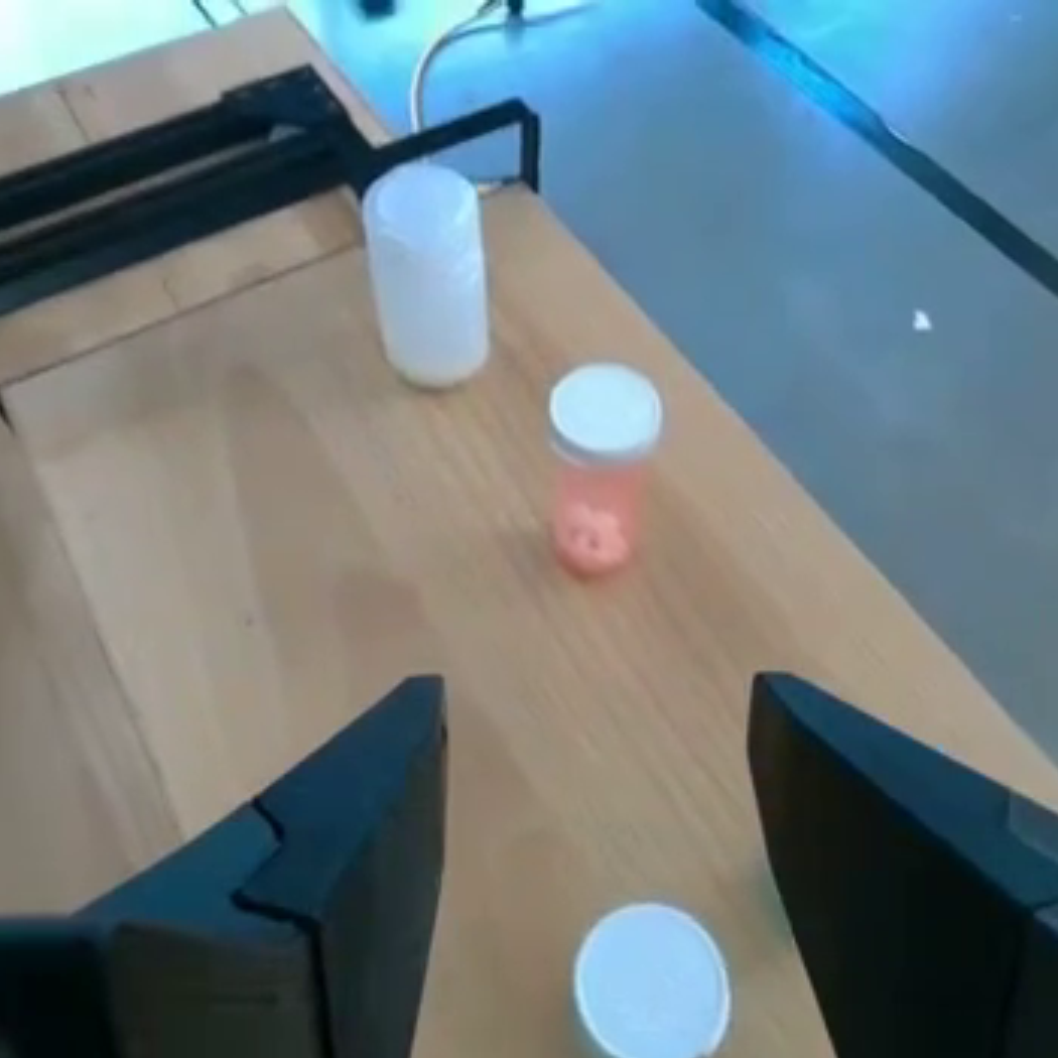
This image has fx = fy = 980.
the white bottle at 424,201 aperture needed (meters):
0.033
